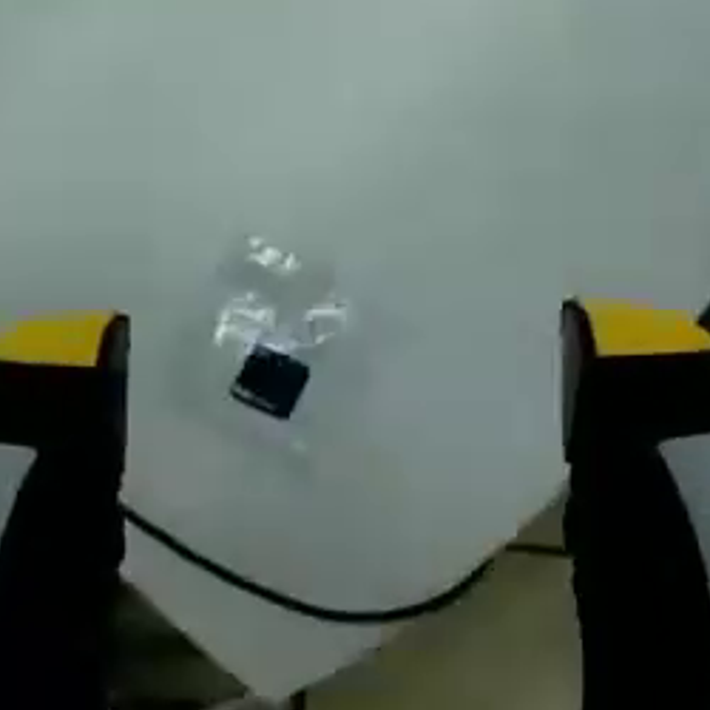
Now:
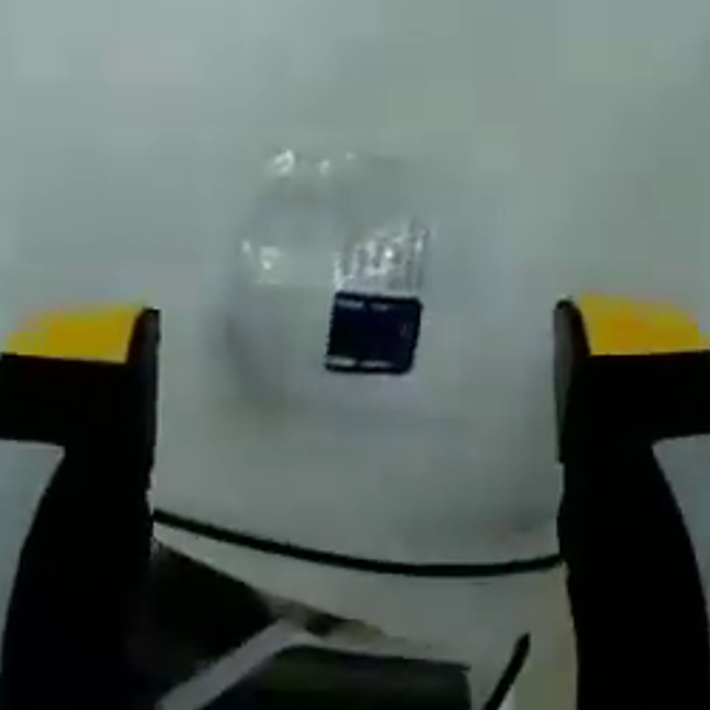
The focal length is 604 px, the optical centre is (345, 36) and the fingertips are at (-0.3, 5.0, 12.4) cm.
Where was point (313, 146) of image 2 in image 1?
[282, 245]
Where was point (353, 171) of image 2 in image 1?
[303, 269]
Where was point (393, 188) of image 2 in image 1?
[327, 287]
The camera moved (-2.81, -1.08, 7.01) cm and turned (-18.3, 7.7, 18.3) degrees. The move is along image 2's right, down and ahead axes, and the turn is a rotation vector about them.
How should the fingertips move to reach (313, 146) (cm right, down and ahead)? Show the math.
Same point in image 1: (282, 245)
Lens distortion: too large to triangulate
Depth ≈ 14.4 cm
Right of the camera = (x − centre x) × depth / focal length = (313 − 345) × 14.4 / 604 = -0.8 cm
Down from the camera = (y − centre y) × depth / focal length = (146 − 36) × 14.4 / 604 = 2.6 cm
From the fingertips = (right, down, depth) − fingertips = (-0.8, 2.6, 14.4) − (-0.3, 5.0, 12.4) = (-0.5, -2.4, 2.0) cm
Would closing now pinch that exact spot? no
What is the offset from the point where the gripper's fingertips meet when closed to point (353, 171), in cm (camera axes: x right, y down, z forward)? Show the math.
Same point in image 1: (303, 269)
Lens distortion: too large to triangulate
Depth ≈ 14.3 cm
Right of the camera = (x − centre x) × depth / focal length = (353 − 345) × 14.3 / 604 = 0.2 cm
Down from the camera = (y − centre y) × depth / focal length = (171 − 36) × 14.3 / 604 = 3.2 cm
From the fingertips = (right, down, depth) − fingertips = (0.2, 3.2, 14.3) − (-0.3, 5.0, 12.4) = (0.5, -1.8, 1.9) cm
Would closing now pinch that exact spot? no
